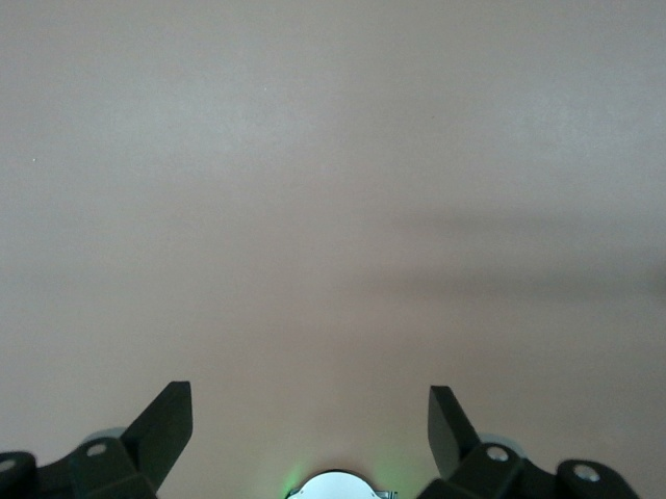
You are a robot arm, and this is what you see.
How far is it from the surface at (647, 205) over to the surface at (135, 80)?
30.7 in
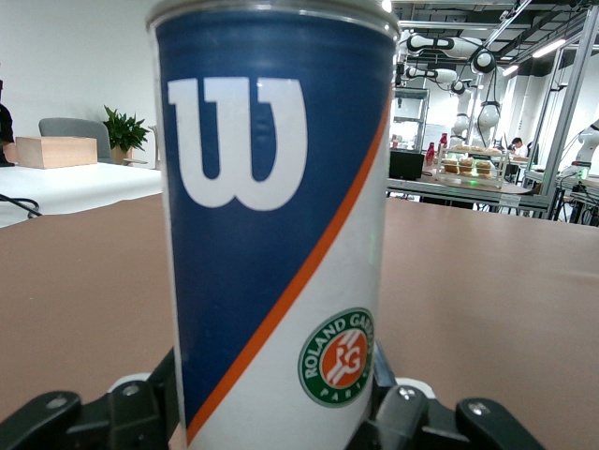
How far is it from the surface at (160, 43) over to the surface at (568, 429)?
13.1 in
